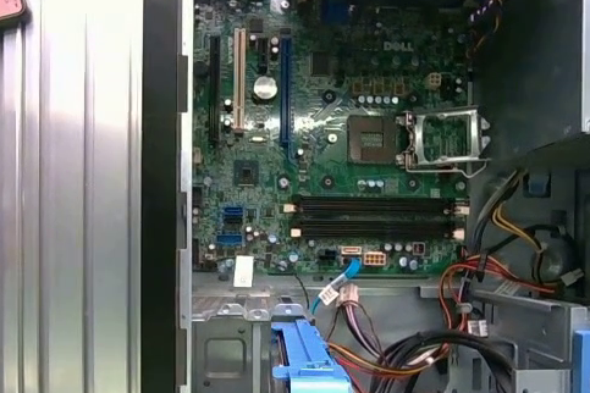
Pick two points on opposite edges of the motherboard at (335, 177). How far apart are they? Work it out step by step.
Physical size ~ 22.7 cm
Opposite edges: (334, 271), (338, 12)
Size in the image = sqrt((338 - 334)**2 + (271 - 12)**2) = 259 px
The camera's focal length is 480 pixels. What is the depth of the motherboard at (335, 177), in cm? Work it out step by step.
Depth = focal length * physical size / size in the image = 480 * 22.7 / 259 = 42.1 cm
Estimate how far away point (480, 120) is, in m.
0.404
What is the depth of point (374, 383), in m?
0.385
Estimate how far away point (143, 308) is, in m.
0.262
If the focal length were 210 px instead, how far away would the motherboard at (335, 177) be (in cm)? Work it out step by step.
Depth = focal length * physical size / size in the image = 210 * 22.7 / 259 = 18.4 cm
